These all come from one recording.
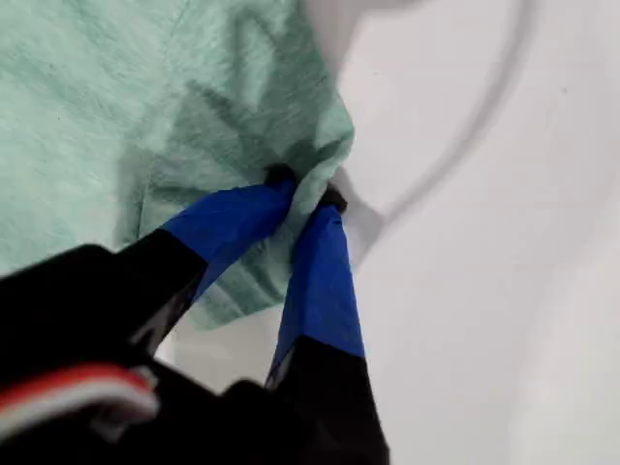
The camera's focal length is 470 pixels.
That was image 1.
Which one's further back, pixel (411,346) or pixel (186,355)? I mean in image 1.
pixel (186,355)
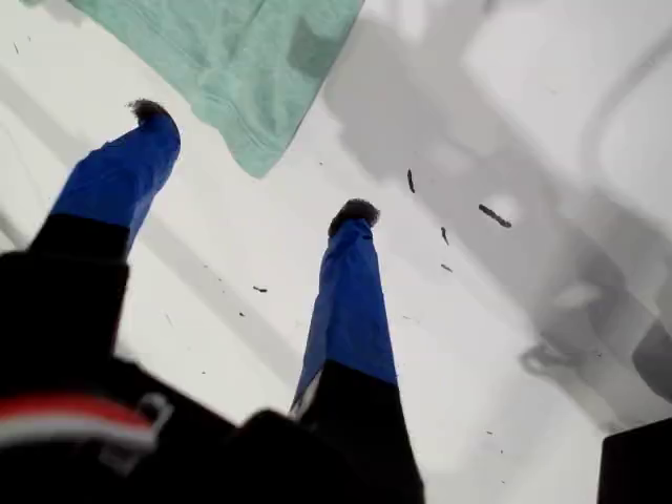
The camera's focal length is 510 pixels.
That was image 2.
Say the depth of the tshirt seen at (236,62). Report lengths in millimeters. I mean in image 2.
229
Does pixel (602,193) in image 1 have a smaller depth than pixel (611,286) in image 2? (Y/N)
Y
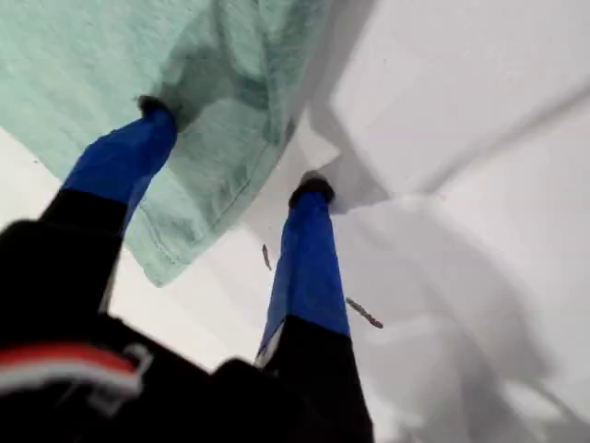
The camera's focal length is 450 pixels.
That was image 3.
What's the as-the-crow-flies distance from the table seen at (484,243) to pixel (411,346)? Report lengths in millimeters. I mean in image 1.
58
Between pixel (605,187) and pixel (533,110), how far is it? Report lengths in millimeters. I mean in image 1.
35
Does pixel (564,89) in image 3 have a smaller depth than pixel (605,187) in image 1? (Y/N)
Y
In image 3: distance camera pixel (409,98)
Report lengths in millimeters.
114
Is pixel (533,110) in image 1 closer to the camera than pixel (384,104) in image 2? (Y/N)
Y
